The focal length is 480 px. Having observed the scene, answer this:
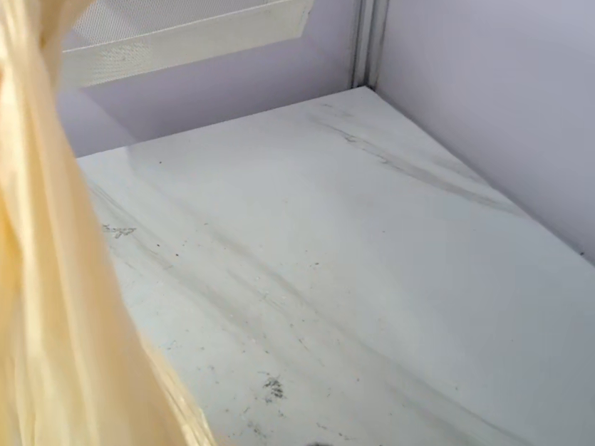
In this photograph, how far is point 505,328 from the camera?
0.477m

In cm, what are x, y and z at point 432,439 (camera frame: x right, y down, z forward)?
(8.7, 14.4, 39.6)

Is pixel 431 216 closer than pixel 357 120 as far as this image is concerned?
Yes

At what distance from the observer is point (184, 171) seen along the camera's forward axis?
2.044 ft

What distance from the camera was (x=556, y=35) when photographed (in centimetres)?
53.4

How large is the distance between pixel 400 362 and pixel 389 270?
0.097m

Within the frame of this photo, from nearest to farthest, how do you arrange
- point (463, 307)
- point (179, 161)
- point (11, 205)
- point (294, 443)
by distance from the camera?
1. point (11, 205)
2. point (294, 443)
3. point (463, 307)
4. point (179, 161)

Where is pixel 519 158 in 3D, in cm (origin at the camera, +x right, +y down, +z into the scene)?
(21.9, -6.6, 60.6)

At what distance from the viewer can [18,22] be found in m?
0.052

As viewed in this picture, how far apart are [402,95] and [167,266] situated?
434 millimetres

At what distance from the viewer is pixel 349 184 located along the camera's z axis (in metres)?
0.609

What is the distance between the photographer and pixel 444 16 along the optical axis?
0.652 metres

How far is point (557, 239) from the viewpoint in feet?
1.831

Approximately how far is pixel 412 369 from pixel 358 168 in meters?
0.263

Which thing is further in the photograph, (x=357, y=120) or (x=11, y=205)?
(x=357, y=120)

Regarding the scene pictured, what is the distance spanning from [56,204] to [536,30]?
580 mm

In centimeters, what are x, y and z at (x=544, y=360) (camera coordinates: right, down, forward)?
(17.7, 9.8, 45.5)

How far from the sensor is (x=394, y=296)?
0.491 m

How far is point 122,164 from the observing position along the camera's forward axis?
62.6 cm

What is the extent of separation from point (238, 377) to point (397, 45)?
518 millimetres

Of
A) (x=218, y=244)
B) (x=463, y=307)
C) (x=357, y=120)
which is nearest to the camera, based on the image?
(x=463, y=307)

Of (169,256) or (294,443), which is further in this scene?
(169,256)

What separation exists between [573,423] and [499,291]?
0.113 meters
